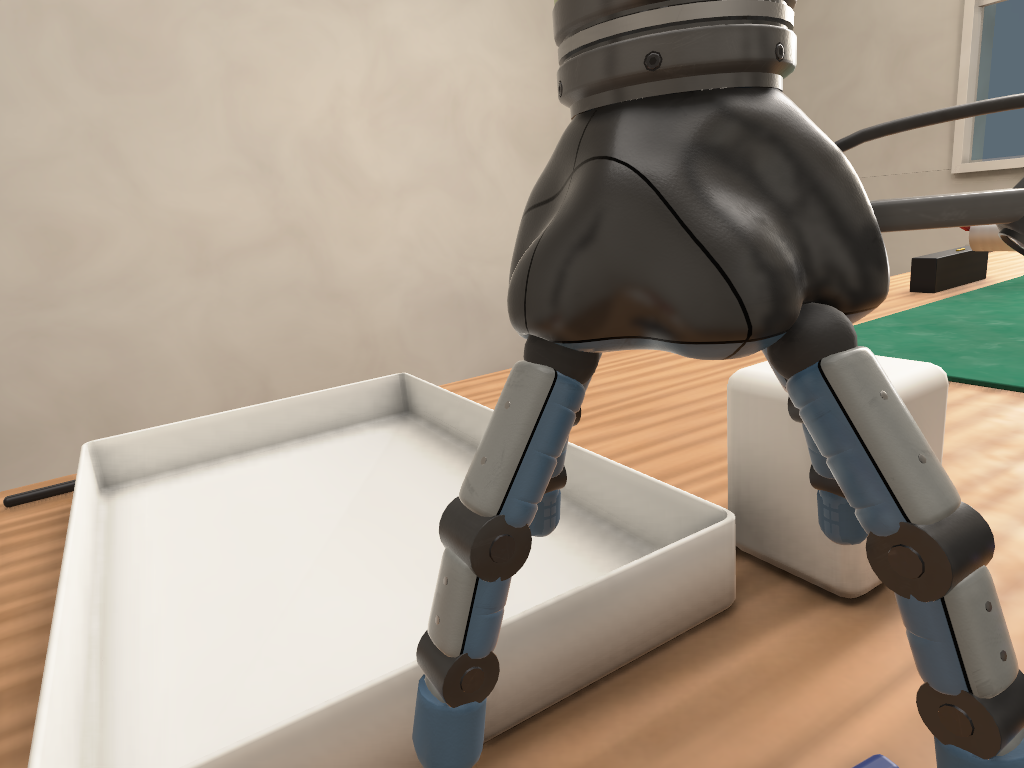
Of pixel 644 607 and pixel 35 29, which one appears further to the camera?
pixel 35 29

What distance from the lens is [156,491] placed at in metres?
0.594

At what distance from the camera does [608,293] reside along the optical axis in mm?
145

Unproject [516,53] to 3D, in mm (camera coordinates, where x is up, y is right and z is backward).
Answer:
(1529, 21, -2982)

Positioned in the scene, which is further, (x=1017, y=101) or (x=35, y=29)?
(x=35, y=29)

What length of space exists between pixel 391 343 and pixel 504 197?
88.9 centimetres

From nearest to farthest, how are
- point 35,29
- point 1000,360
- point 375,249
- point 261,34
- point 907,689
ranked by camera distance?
point 907,689 < point 1000,360 < point 35,29 < point 261,34 < point 375,249

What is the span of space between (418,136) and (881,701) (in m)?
2.856

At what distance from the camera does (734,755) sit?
0.264 meters

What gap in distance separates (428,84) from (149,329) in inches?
59.97

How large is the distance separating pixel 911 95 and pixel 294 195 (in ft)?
9.462

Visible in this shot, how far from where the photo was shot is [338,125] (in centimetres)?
262.0

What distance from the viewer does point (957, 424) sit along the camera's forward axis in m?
0.579

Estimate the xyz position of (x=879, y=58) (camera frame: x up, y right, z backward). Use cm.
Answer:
(159.3, 179.9, -315.4)

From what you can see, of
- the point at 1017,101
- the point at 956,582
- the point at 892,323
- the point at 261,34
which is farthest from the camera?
the point at 261,34

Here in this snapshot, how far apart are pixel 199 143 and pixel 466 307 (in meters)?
1.278

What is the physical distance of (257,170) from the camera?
98.04 inches

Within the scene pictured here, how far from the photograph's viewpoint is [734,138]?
143 mm

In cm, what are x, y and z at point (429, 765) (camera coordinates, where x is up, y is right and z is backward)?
(-9.5, -2.1, -16.0)

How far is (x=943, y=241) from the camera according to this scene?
3.090 metres

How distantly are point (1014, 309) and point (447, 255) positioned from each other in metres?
2.314

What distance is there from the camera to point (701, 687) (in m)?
0.302

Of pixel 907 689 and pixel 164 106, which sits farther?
pixel 164 106
